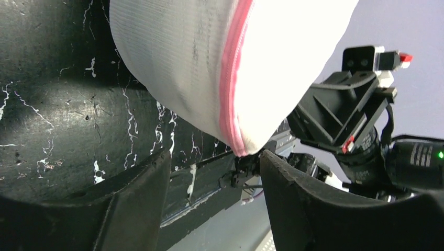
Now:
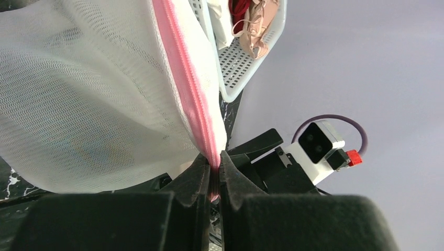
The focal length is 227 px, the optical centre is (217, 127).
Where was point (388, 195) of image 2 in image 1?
out of view
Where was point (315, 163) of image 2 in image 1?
moved
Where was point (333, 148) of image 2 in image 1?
moved
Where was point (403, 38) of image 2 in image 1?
out of view
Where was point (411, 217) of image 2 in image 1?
out of view
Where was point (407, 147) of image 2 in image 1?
out of view
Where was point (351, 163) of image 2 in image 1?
moved
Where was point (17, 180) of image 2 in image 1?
[102, 179]
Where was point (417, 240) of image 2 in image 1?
out of view
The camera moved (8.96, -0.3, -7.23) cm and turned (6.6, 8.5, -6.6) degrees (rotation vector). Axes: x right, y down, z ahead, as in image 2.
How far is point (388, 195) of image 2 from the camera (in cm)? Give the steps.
Match in image 1: out of view, so can't triangulate
Estimated depth ≈ 61.4 cm
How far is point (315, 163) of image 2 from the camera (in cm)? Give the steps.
Match in image 1: it moved, so can't triangulate
Estimated depth ≈ 27.8 cm
